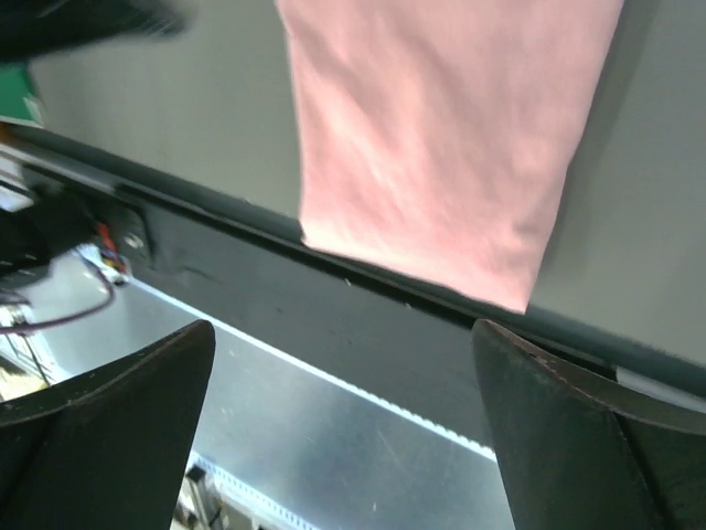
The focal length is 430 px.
### Teleop check — nudging the hand 6 cm forward, would it still be short of the pink cloth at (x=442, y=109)? (Y/N)
Y

### lateral delta fingertips to the pink cloth
No need to be exact. Answer in a sentence.
Lining my fingers up with the pink cloth takes a sideways move of 5 cm to the right.

